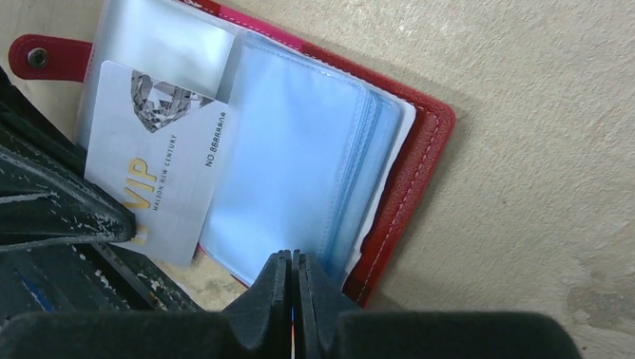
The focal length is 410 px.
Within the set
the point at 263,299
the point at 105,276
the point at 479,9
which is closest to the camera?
the point at 263,299

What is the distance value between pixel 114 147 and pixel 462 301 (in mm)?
142

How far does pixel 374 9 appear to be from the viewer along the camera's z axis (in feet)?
0.437

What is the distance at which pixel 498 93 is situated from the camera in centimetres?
11.9

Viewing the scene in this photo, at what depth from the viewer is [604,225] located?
0.111 metres

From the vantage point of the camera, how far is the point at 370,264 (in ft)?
0.470

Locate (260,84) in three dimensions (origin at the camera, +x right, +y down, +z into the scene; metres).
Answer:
(-0.021, -0.034, 0.148)

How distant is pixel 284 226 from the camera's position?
15.5cm

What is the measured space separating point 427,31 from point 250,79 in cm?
6.3

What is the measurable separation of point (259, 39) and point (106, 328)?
0.437 feet

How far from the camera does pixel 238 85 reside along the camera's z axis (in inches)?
6.05

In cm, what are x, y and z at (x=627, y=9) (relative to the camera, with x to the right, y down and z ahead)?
(7.5, -4.1, 10.2)

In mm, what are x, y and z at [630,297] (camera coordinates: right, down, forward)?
(81, 31, 110)

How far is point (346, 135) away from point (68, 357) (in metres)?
0.110

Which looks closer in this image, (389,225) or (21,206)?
(389,225)

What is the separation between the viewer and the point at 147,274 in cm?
21.9

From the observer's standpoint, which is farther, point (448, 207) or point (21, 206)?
point (21, 206)

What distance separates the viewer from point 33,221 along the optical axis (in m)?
0.168

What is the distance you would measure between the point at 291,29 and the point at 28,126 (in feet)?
0.376

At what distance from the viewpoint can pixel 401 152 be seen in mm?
133

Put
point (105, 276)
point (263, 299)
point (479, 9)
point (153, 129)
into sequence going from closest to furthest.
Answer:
point (263, 299)
point (479, 9)
point (153, 129)
point (105, 276)

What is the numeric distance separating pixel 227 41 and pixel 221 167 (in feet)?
0.161

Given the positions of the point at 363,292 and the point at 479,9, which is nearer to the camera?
the point at 479,9
